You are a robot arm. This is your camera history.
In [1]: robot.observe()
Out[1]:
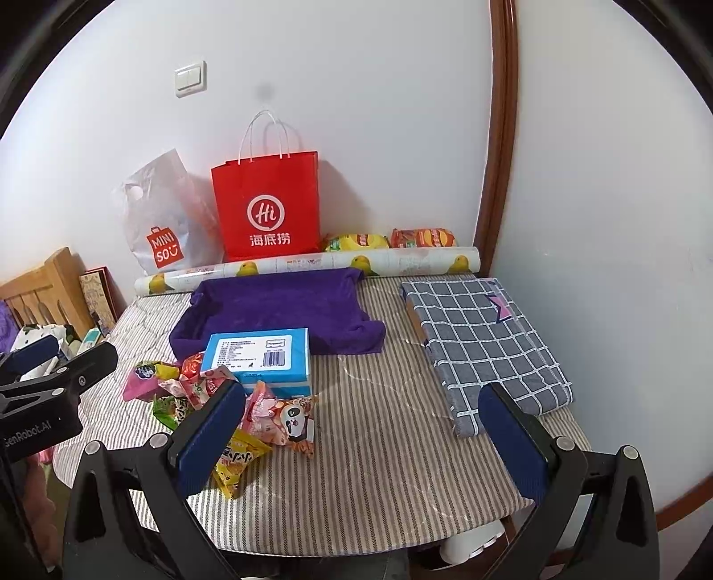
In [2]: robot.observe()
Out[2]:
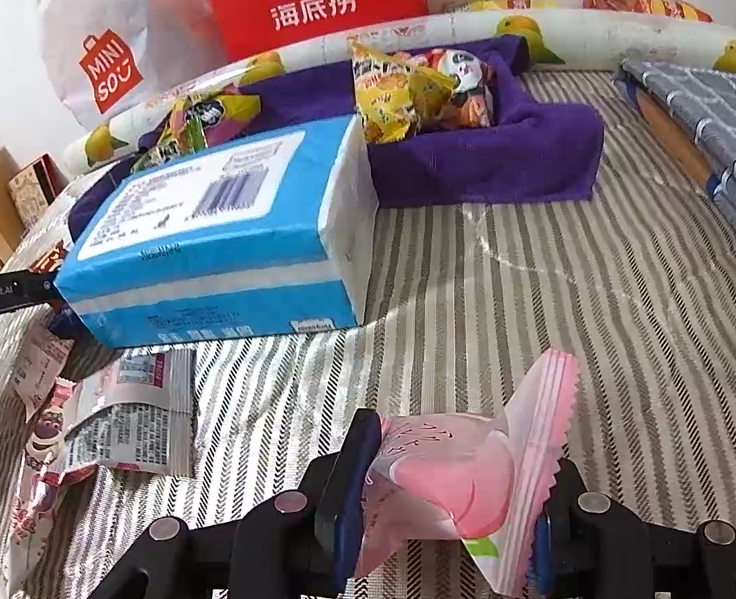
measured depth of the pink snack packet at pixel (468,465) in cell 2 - 0.087m
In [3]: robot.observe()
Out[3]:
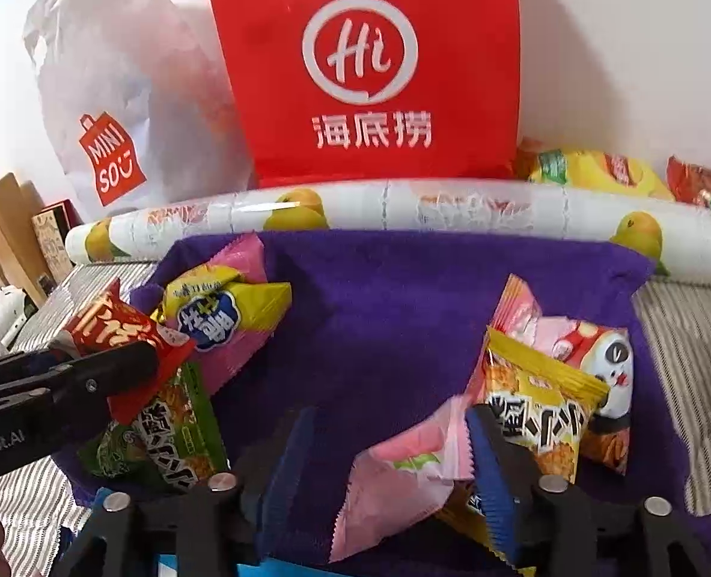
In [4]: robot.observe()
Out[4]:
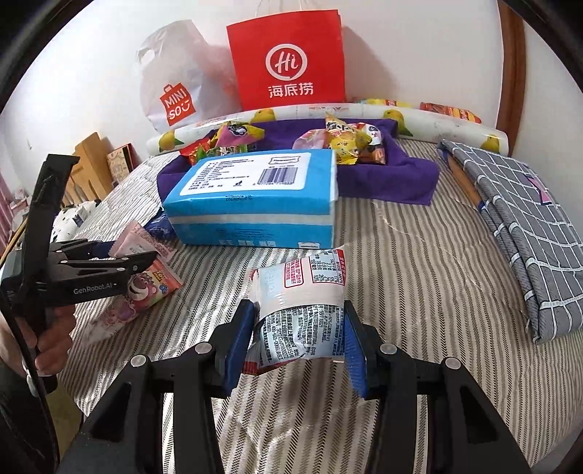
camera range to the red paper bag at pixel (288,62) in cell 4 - 0.331m
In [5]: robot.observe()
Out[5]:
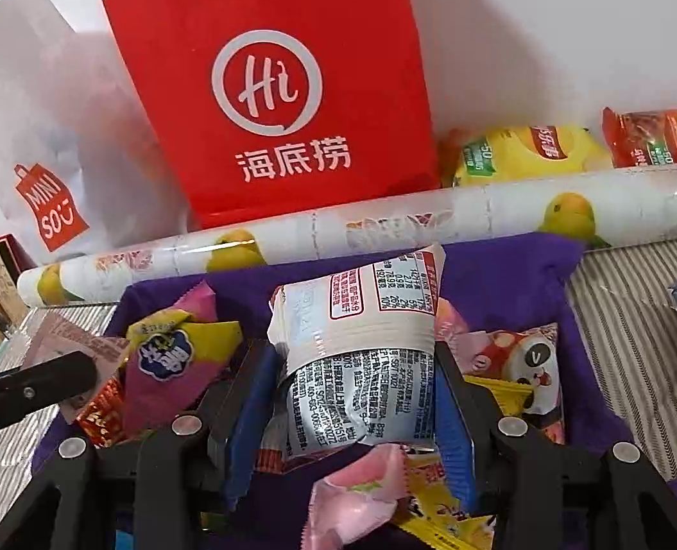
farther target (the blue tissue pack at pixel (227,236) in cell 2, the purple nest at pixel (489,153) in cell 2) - the purple nest
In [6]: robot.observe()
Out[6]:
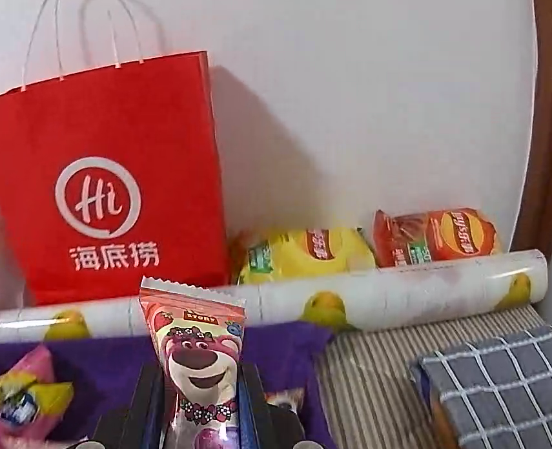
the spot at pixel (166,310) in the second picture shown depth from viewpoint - 0.179m
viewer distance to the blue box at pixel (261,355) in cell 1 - 0.350m
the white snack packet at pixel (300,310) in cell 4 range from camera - 0.103m
